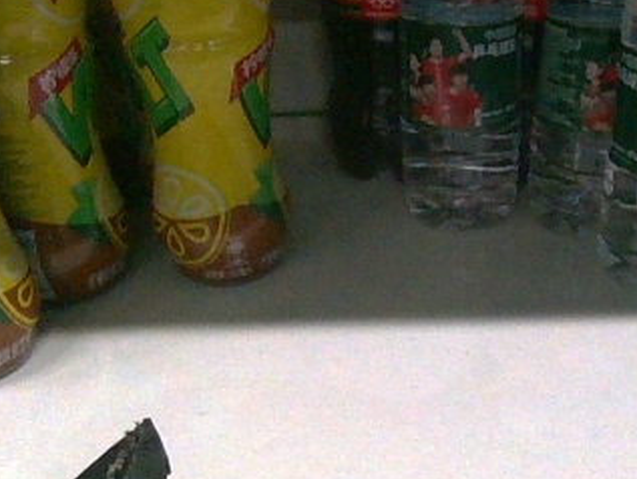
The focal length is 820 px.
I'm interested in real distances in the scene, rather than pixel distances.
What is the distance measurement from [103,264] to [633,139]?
25.4cm

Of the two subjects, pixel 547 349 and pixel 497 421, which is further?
pixel 547 349

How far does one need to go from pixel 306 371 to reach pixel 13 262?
0.417 feet

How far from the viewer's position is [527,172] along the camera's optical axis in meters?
0.460

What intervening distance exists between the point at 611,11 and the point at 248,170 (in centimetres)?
18.5

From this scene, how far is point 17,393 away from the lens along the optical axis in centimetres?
34.3

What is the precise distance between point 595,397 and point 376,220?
0.188 meters

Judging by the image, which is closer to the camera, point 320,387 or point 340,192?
point 320,387

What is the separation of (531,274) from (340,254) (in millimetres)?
101

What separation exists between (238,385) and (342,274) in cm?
9.8

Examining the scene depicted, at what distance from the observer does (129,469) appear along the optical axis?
90mm

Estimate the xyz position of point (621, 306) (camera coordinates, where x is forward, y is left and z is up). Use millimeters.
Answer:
(369, -144, -32)

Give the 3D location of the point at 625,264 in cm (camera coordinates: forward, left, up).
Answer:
(37.8, -14.9, -1.2)

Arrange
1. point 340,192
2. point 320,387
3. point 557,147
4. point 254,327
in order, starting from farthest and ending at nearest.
point 340,192 > point 557,147 > point 254,327 > point 320,387

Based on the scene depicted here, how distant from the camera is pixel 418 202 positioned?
0.452 m

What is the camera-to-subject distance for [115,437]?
31.6 cm

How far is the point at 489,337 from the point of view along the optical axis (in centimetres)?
35.8

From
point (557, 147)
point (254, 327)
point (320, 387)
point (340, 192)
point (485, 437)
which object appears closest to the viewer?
point (485, 437)

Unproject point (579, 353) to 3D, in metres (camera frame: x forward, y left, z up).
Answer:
(0.341, -0.114, -0.050)

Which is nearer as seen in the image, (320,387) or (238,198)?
(320,387)

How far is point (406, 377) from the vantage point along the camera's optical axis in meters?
0.335

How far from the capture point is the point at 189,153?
14.68 inches

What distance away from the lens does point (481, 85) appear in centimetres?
40.4
